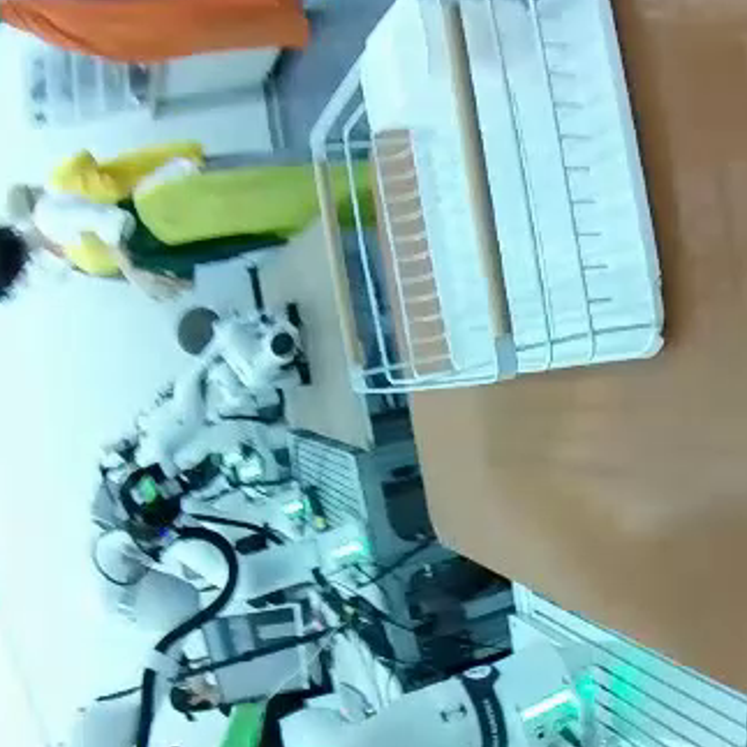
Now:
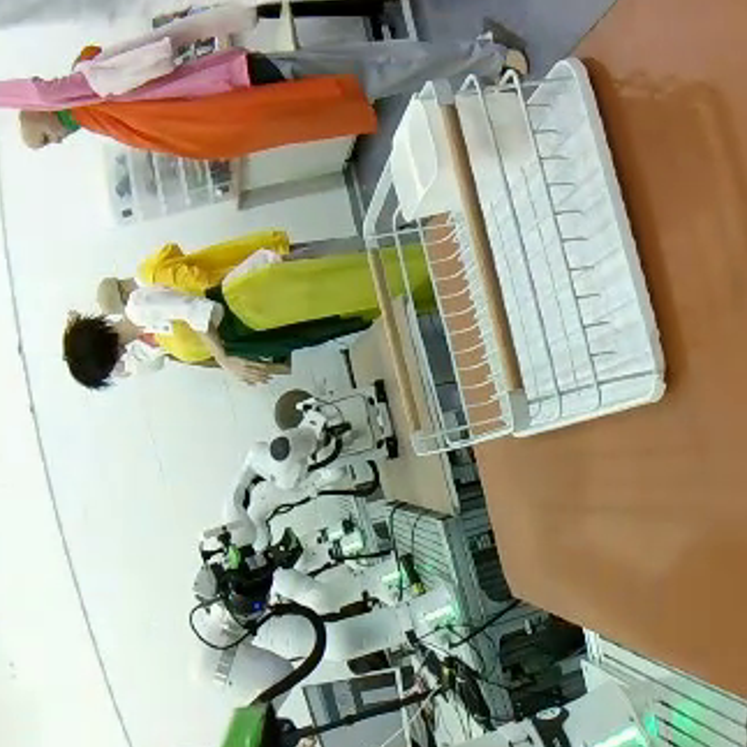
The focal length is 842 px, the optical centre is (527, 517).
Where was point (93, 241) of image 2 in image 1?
[4, 145]
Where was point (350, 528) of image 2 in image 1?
[248, 453]
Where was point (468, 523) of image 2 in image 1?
[381, 458]
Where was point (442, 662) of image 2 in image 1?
[346, 601]
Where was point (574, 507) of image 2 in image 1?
[526, 457]
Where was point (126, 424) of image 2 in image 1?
[24, 336]
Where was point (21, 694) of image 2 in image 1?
out of view
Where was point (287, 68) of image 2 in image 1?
out of view
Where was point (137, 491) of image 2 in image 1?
[32, 406]
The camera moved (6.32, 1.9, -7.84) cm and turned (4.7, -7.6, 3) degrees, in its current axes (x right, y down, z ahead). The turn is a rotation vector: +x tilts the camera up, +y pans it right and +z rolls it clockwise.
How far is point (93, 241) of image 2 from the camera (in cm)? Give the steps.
In image 1: (4, 145)
Lens distortion: too large to triangulate
Estimated depth ≈ 470.9 cm
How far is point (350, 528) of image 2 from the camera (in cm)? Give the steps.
In image 1: (248, 453)
Lens distortion: too large to triangulate
Estimated depth ≈ 442.4 cm
